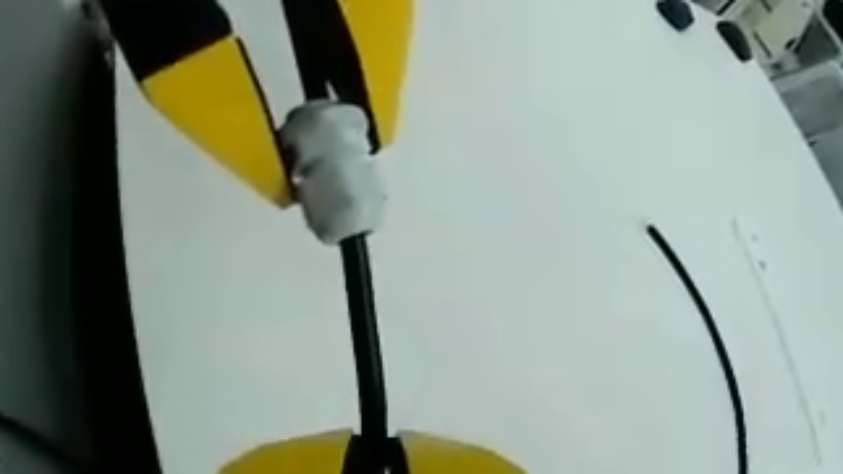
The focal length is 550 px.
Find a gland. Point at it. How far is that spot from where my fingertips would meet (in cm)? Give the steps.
Where the fingertips would meet: pixel (398, 444), depth ≈ 12.5 cm
Gland: pixel (331, 174), depth ≈ 11.4 cm
Forward = object depth - fingertip depth = 11.4 - 12.5 = -1.1 cm
Right of the fingertips ≈ -1.4 cm
Down from the fingertips ≈ -6.5 cm
Straight-line distance = √(forward² + right² + down²) = √((-1.1)² + (-1.4)² + (-6.5)²) = 6.7 cm
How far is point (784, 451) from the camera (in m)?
0.367
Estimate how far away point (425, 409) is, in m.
0.257
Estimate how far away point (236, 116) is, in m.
0.107
